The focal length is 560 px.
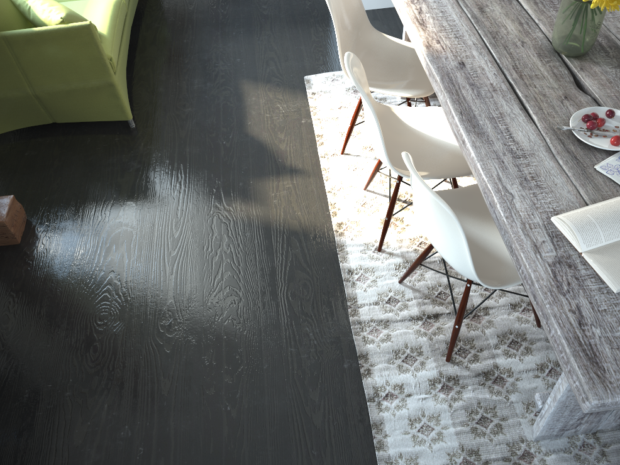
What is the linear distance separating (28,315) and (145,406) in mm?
700

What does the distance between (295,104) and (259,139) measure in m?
0.36

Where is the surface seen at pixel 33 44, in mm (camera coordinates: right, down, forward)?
(-1337, -911, 2710)

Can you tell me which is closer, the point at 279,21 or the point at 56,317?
the point at 56,317

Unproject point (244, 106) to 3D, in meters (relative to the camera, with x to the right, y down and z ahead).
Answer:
(-0.37, -0.72, 3.19)

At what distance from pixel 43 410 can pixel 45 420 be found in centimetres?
5

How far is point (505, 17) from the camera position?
83.7 inches

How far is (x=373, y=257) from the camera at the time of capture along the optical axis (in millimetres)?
2377

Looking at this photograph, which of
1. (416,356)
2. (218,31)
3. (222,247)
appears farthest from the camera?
(218,31)

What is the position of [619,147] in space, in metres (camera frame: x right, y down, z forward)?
(0.87, -0.24, 1.57)

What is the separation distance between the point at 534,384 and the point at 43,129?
9.24ft

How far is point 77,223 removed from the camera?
8.65 ft

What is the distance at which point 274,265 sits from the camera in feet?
7.84

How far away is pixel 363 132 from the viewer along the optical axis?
295 centimetres

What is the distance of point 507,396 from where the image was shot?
193cm

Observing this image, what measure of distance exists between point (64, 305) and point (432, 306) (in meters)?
1.50

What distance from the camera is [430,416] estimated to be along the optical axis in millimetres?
1898

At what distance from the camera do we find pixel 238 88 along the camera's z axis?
331 cm

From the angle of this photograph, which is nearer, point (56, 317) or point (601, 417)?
point (601, 417)

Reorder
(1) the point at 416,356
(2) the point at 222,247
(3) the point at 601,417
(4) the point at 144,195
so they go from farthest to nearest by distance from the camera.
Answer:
(4) the point at 144,195
(2) the point at 222,247
(1) the point at 416,356
(3) the point at 601,417

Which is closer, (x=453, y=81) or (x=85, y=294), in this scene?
(x=453, y=81)

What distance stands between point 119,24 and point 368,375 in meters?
2.39

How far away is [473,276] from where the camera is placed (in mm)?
1675
